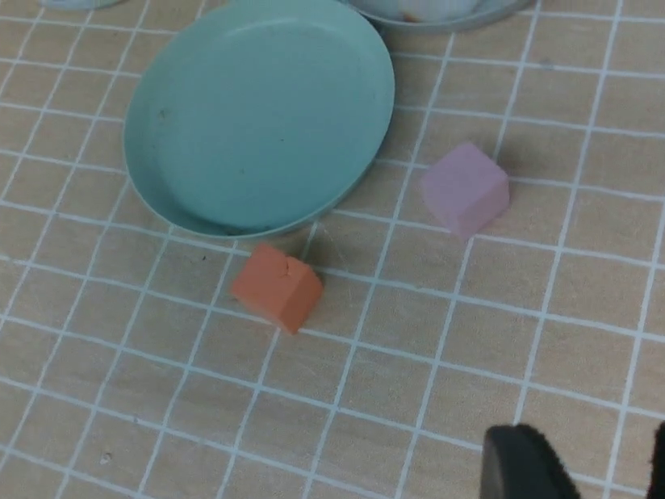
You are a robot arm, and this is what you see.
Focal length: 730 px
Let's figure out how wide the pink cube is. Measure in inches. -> about 1.7 inches
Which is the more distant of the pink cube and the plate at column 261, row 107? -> the plate
